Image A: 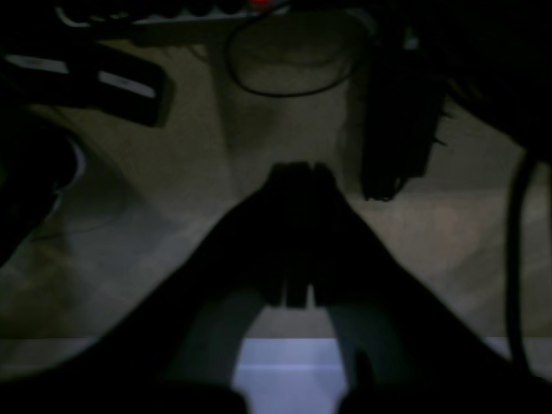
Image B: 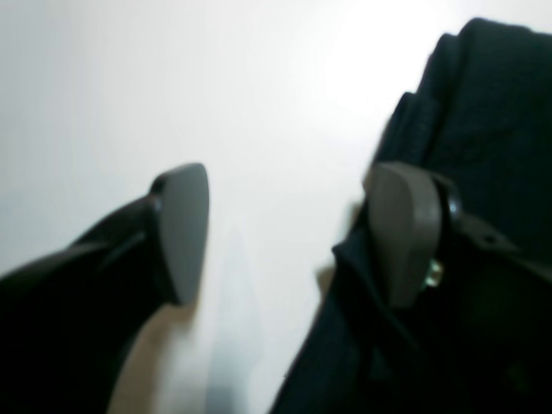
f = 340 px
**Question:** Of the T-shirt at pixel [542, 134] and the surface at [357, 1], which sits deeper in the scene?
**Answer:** The surface at [357, 1].

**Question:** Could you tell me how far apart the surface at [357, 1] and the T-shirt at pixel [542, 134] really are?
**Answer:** 0.098 m.

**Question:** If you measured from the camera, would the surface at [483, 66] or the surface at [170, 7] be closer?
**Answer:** The surface at [483, 66].

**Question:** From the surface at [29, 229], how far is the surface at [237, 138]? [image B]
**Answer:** 0.110 m.

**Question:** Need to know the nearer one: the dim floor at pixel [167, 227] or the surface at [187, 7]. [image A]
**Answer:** The surface at [187, 7].

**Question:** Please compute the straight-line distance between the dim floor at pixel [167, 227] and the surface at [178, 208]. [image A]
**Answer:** 0.073 m.

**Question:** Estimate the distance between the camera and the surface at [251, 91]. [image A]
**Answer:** 0.593 m.

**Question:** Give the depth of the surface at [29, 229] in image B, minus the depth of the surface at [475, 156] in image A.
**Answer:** -0.529 m.

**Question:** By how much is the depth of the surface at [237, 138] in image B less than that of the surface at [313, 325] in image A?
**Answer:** 0.902 m.

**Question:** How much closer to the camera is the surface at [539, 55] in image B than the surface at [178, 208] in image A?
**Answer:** 0.627 m.

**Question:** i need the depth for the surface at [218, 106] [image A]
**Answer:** 0.614 m.

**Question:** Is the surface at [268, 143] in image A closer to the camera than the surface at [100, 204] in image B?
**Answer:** No.

